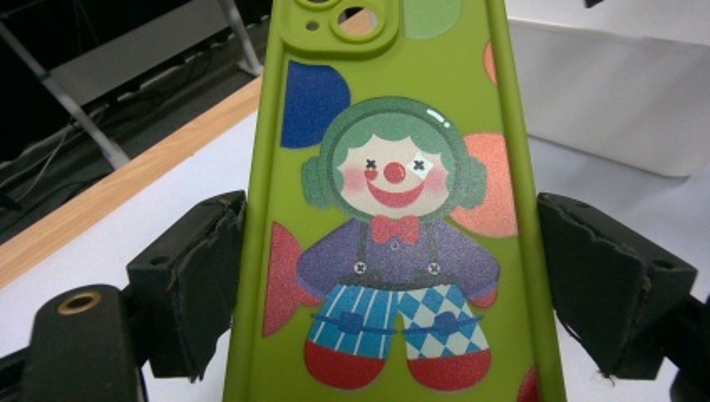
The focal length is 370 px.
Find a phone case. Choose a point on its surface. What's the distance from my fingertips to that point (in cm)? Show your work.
Where the fingertips would meet: at (386, 225), depth ≈ 11.4 cm
Phone case: at (396, 305), depth ≈ 8.0 cm
Ahead = object depth − fingertip depth = 8.0 − 11.4 = -3.4 cm
Right of the fingertips ≈ -0.1 cm
Down from the fingertips ≈ 1.5 cm
Straight-line distance = √(ahead² + right² + down²) = √((-3.4)² + (-0.1)² + 1.5²) = 3.7 cm
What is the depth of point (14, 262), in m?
0.337
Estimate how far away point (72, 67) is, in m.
1.307
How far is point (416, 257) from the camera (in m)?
0.083
